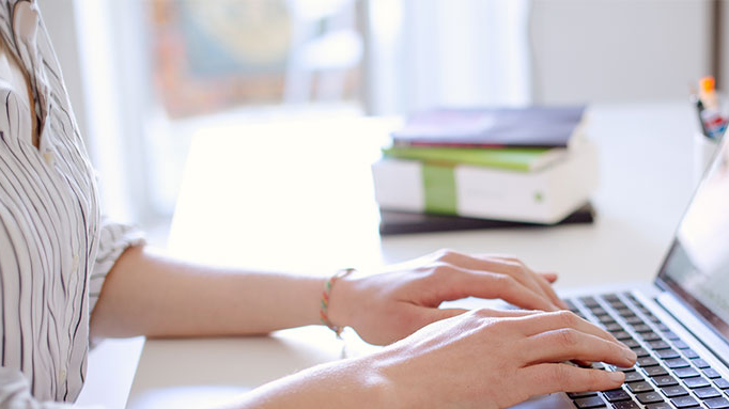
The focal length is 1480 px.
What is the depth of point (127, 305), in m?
1.102
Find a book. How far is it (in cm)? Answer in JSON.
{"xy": [489, 188], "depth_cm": 134.8}
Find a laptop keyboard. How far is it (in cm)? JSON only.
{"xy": [656, 379], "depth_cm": 95.4}
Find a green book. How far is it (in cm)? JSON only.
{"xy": [481, 156], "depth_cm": 134.8}
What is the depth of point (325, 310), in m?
1.076
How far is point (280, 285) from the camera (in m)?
1.098
